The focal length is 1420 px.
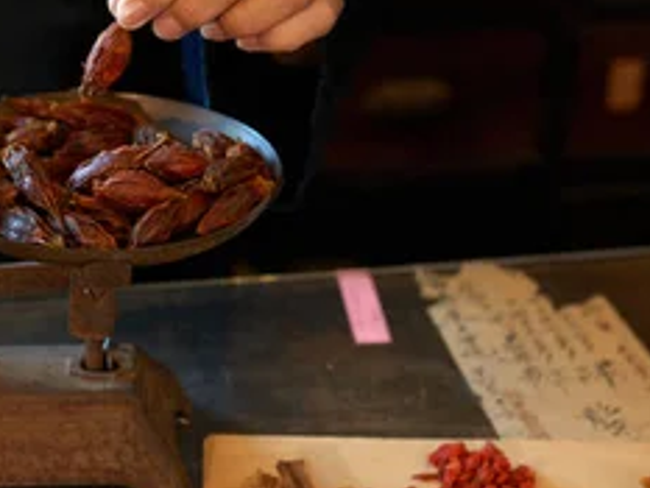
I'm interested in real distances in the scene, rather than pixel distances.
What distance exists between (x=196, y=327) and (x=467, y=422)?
11.2 inches

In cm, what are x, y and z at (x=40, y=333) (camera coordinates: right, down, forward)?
(-28, 9, 138)

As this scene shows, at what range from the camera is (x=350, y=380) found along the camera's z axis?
136 centimetres

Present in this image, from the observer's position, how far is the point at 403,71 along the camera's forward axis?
245 centimetres

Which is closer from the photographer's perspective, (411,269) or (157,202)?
(157,202)

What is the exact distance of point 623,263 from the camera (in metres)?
1.57

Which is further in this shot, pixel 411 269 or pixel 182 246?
pixel 411 269

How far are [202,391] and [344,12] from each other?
0.43 metres

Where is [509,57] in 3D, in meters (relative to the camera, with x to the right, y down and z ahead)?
(0.32, -0.33, 2.51)

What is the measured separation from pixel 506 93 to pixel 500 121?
0.05m

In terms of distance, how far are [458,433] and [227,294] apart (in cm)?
30

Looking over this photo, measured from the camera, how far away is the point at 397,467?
1.25 m

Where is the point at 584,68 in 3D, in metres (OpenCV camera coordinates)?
(0.46, -0.31, 2.55)

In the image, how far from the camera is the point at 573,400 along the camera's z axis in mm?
1361

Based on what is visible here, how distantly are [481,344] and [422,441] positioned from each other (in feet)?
0.59

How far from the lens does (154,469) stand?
115cm

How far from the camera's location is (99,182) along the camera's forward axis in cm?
108

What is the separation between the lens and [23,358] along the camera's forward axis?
1.18 m

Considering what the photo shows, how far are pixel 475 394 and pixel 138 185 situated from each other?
449 mm

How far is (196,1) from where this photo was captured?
3.86 feet
